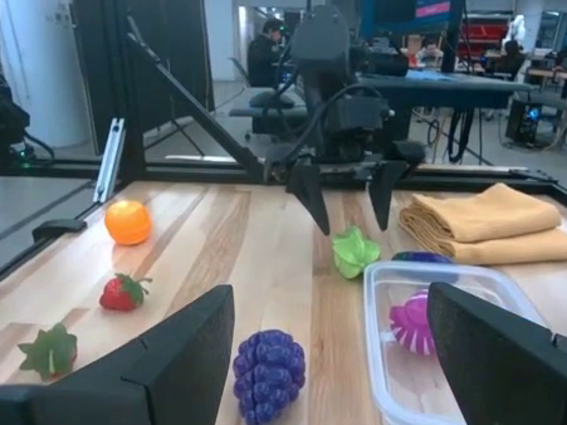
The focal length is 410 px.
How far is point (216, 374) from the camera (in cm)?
8.9
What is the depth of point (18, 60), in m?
3.367
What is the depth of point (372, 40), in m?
1.072
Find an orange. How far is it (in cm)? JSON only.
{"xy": [126, 223], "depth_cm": 48.5}
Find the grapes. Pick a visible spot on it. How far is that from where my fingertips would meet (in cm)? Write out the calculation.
Where the fingertips would meet: pixel (332, 299), depth ≈ 10.9 cm
Grapes: pixel (268, 376), depth ≈ 25.7 cm
Forward = object depth - fingertip depth = 25.7 - 10.9 = 14.8 cm
Right of the fingertips ≈ -2.6 cm
Down from the fingertips ≈ 7.4 cm
Distance = √(forward² + right² + down²) = √(14.8² + (-2.6)² + 7.4²) = 16.7 cm
